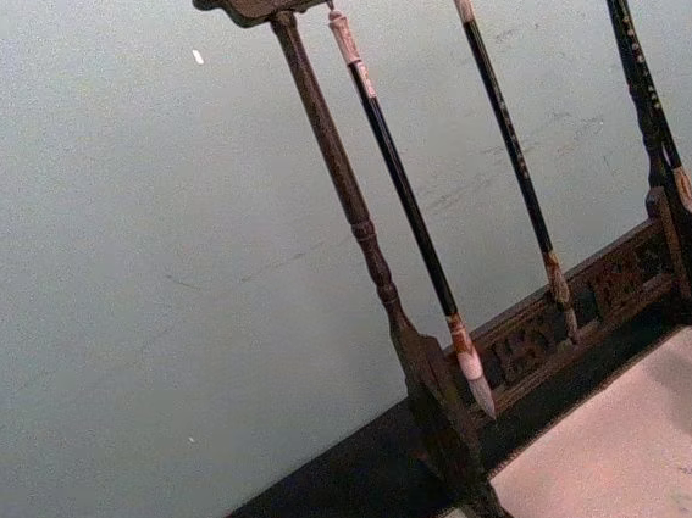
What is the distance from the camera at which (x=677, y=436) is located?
0.813 ft

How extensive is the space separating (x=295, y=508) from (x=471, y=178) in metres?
0.317

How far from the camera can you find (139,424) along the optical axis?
15.77 inches

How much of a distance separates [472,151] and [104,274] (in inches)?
13.22

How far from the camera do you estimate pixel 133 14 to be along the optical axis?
1.128ft

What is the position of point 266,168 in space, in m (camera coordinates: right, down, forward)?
(-0.065, -0.075, 0.396)

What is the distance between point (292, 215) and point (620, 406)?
0.273 metres

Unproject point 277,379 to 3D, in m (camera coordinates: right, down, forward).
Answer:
(-0.060, 0.107, 0.430)

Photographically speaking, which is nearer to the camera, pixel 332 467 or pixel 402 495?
pixel 402 495

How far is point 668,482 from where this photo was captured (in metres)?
0.230

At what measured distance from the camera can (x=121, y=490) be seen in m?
0.405

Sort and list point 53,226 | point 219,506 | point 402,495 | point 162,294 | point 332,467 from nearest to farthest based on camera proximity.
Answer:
point 402,495 → point 332,467 → point 53,226 → point 162,294 → point 219,506

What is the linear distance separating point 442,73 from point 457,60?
0.019 metres

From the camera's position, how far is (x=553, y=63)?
45.9 cm

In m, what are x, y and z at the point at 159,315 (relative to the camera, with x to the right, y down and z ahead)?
(-0.150, 0.045, 0.390)

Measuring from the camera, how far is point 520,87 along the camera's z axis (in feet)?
1.485

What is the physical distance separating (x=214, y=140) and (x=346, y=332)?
0.202 m

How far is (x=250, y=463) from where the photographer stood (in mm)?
434

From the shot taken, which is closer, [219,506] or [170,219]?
[170,219]

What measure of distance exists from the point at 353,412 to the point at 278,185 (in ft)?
0.729

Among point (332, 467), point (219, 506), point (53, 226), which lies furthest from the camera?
point (219, 506)

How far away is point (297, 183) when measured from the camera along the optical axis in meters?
0.406

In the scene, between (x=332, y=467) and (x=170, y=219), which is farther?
(x=170, y=219)
